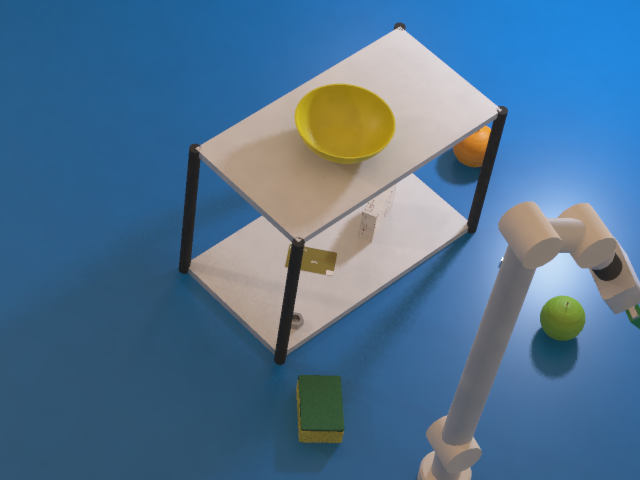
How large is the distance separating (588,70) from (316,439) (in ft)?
3.483

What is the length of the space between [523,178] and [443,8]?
459 millimetres

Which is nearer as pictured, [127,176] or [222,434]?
[222,434]

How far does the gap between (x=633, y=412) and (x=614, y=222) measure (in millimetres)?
424

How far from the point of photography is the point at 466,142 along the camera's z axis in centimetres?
367.0

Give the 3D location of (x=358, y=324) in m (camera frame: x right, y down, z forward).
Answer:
(0.067, 0.146, 3.458)

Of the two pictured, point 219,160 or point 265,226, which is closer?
point 219,160

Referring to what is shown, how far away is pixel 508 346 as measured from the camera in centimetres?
346.4

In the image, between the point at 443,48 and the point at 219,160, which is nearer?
the point at 219,160

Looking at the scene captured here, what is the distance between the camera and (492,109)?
3.381 m

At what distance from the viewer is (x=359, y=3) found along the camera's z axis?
3.970 meters

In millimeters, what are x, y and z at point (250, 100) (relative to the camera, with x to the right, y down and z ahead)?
(-131, -263, 3769)

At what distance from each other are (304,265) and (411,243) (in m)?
0.204

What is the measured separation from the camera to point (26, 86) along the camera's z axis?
3729 millimetres

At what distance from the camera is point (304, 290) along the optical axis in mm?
3475

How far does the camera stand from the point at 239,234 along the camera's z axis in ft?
11.612

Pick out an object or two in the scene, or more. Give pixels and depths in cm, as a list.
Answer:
- card (316, 261): 351.8 cm
- bowl (344, 123): 331.6 cm

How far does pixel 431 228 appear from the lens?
11.802 feet
